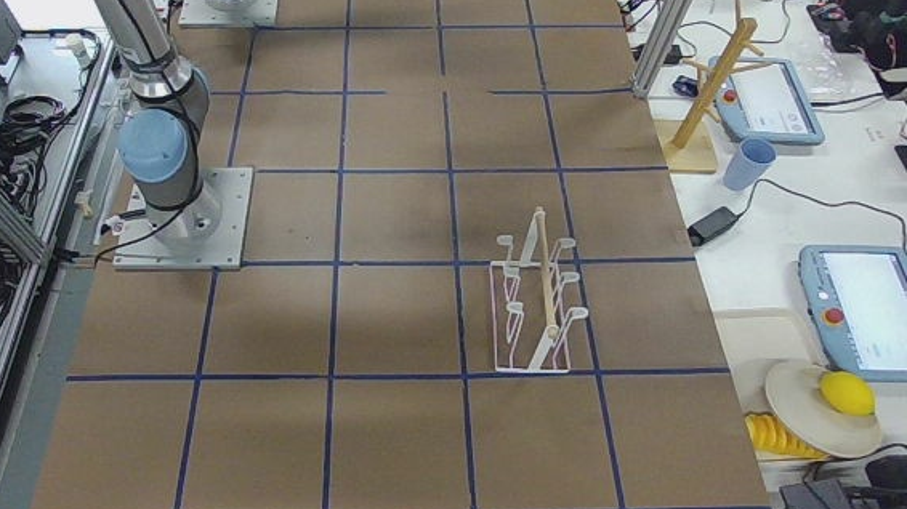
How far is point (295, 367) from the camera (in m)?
1.07
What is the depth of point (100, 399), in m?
1.04
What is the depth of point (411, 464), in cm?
98.6
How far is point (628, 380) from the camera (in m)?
1.05
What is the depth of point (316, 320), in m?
1.12
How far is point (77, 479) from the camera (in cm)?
97.8
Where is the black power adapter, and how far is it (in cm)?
(723, 218), 130.4 cm
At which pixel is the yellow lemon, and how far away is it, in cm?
(846, 391), 104.2 cm
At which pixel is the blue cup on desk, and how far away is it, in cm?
(753, 156), 130.8 cm
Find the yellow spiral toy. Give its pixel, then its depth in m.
(766, 434), 1.042 m
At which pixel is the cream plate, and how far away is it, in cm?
(795, 394), 108.8 cm
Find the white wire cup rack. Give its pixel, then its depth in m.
(532, 317), 1.115 m
